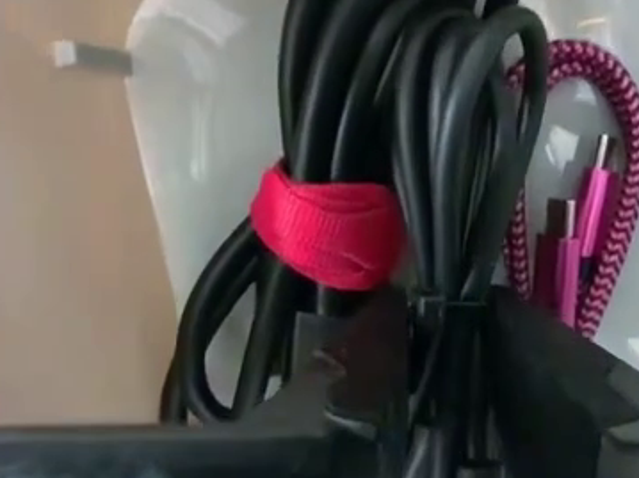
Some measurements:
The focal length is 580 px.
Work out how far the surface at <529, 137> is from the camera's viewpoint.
98 mm

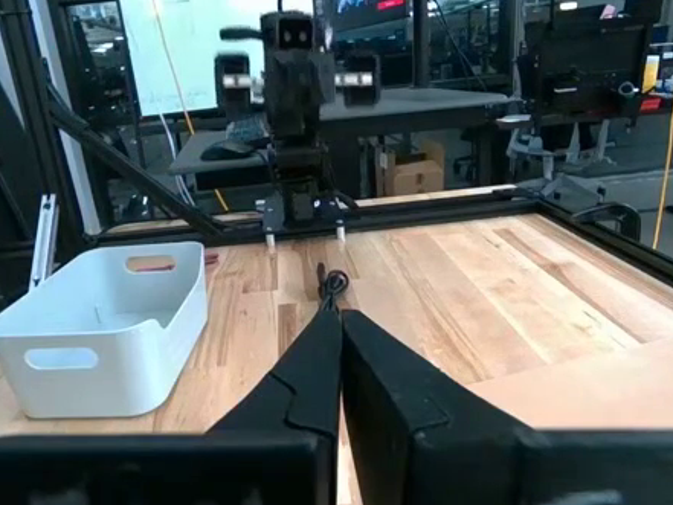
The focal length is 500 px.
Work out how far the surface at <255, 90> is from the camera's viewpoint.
572 mm

